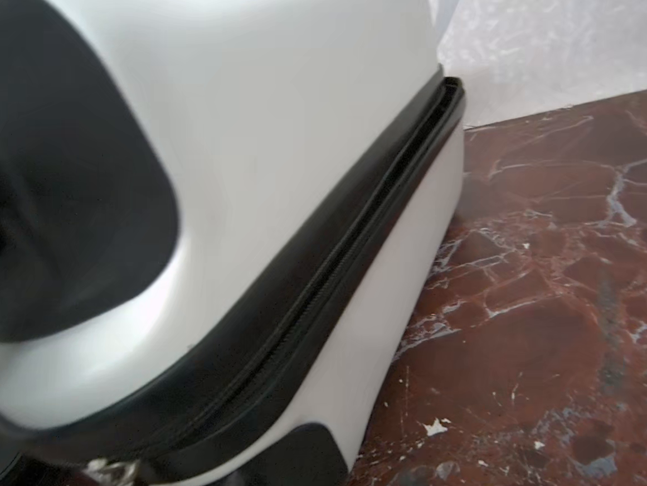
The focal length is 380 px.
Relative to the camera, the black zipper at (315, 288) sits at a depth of 15.3 cm.
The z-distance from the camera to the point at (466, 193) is 39.1 cm.
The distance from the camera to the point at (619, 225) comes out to 29.2 cm.
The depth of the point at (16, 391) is 10.6 cm.
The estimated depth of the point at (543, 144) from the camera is 41.8 cm.
